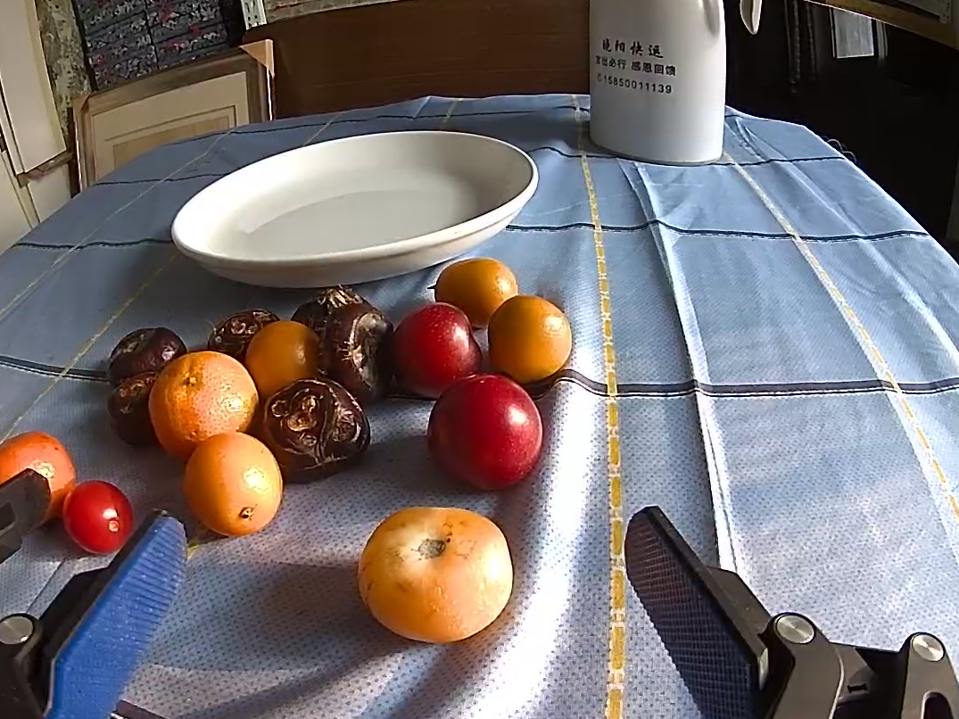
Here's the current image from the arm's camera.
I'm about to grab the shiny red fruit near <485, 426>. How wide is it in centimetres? 4.0 cm
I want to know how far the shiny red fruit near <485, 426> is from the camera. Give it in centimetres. 18.0 cm
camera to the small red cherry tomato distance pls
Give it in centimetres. 17.5 cm
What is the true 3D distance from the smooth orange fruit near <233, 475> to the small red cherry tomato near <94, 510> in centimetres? 6.1 cm
